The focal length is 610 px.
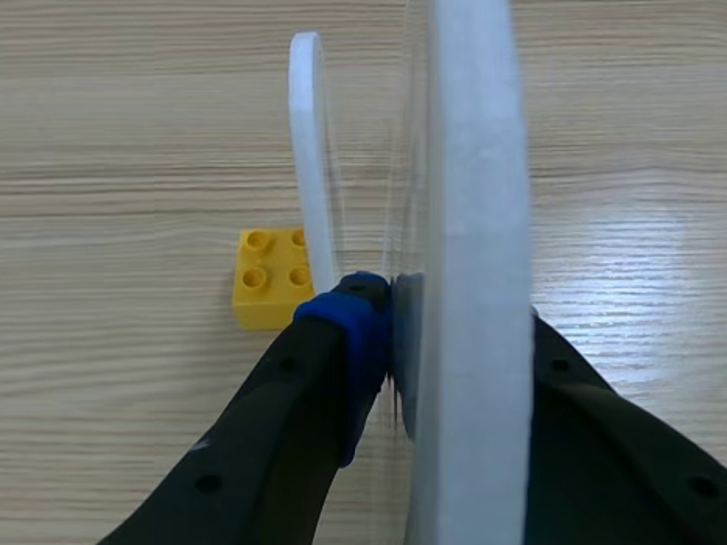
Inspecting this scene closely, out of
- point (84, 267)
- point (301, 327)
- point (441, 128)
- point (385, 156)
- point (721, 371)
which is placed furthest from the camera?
point (385, 156)

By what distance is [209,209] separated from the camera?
0.257 m

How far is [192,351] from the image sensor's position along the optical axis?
222mm

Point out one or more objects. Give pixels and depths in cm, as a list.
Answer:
- yellow brick (268, 277): 21.5 cm

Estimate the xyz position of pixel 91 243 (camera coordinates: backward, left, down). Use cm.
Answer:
(-24.6, 11.1, -1.2)

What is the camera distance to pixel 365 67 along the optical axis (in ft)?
0.996

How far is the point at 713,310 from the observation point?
9.02 inches

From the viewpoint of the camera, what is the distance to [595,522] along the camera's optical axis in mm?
95

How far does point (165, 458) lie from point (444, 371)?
6.16 inches

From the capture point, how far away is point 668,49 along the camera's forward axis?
0.309m

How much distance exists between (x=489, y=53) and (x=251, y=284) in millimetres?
149

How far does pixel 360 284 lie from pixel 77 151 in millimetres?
179

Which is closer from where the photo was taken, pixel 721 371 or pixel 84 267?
pixel 721 371

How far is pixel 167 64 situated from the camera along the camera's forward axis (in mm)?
306

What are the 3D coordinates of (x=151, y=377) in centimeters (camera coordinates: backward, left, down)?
(-21.6, 7.5, 3.7)

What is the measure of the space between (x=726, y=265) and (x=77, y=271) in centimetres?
25.6

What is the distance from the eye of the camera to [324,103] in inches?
11.31

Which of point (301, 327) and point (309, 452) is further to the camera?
point (301, 327)
